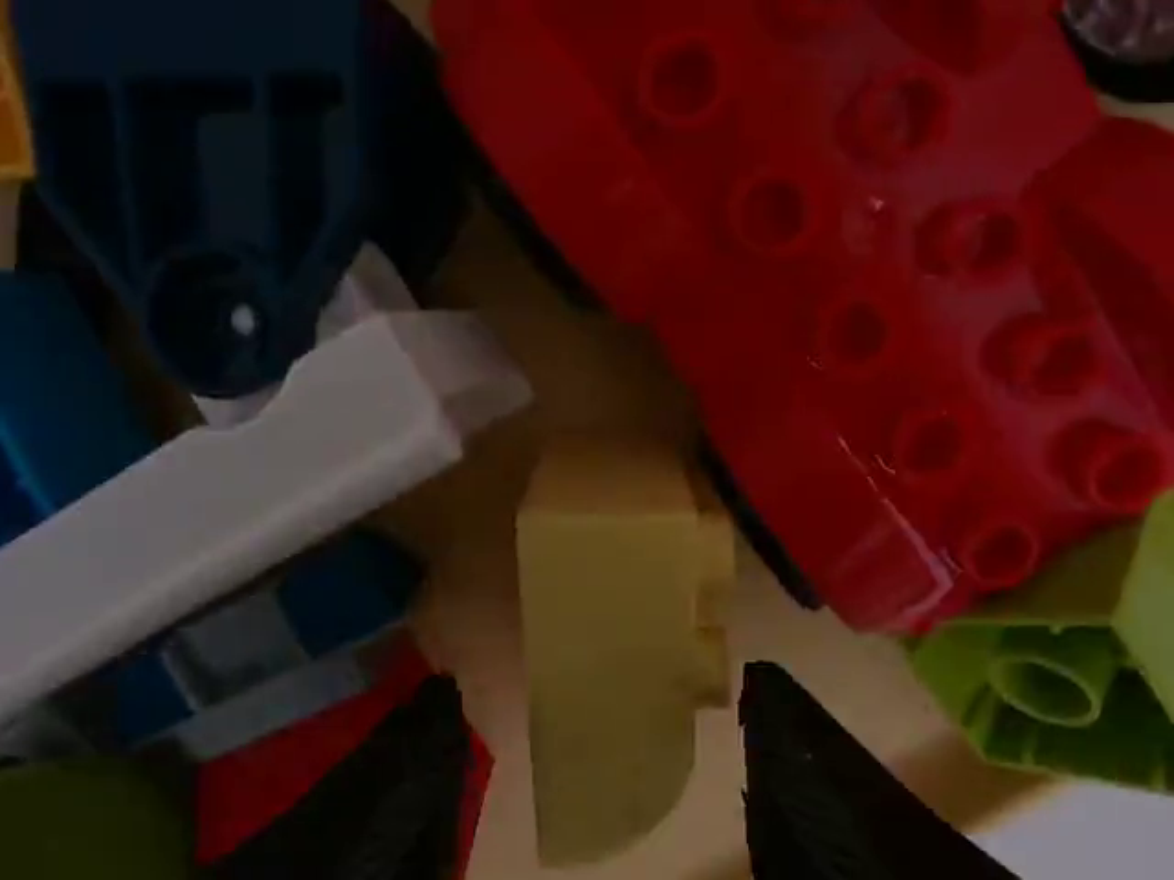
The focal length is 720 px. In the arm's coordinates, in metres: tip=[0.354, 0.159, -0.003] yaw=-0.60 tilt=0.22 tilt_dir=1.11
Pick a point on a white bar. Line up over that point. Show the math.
White bar: at (241, 477)
Spot straight below the gripper: (606, 706)
Error right in the picture ≈ -0.035 m
Error up in the picture ≈ 0.037 m
Picture right, in the arm's axes = (cos(yaw), sin(yaw)) = (cos(-0.60), sin(-0.60)) = (0.825, -0.565)
Picture up, in the arm's axes = (-sin(yaw), cos(yaw)) = (0.565, 0.825)
Move = error right × picture right + error up × picture up = -0.035 × (0.825, -0.565) + 0.037 × (0.565, 0.825) = (-0.008, 0.050) m
New position = tip + move = (0.354, 0.159) + (-0.008, 0.050) = (0.346, 0.209) m
Distance to move = √((-0.008)² + 0.050²) = 0.051 m
Already lined up (within 0.02 m)? 0.051 ≥ 0.02, so no
